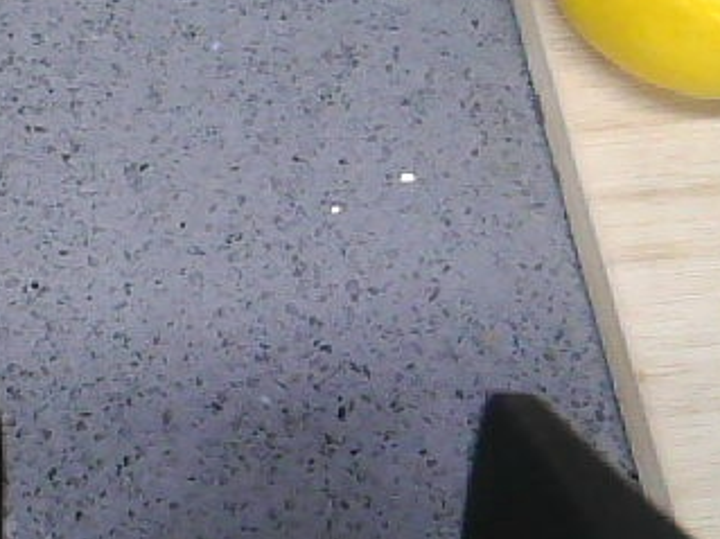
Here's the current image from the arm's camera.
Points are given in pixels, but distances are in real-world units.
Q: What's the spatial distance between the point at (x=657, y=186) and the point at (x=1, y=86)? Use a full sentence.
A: The point at (x=657, y=186) and the point at (x=1, y=86) are 19.3 cm apart.
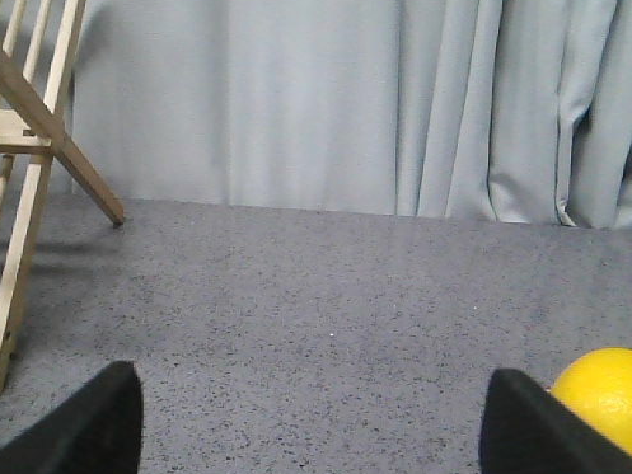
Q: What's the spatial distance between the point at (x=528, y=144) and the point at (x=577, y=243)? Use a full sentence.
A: The point at (x=528, y=144) and the point at (x=577, y=243) are 12.2 cm apart.
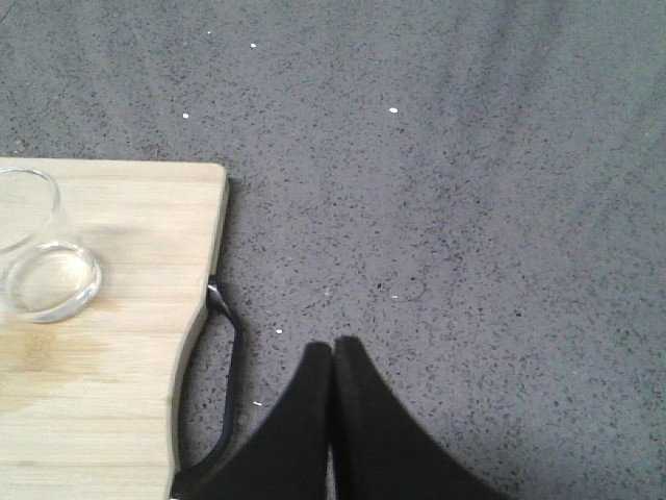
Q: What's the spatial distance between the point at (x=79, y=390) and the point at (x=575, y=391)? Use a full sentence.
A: The point at (x=79, y=390) and the point at (x=575, y=391) are 23.3 cm apart.
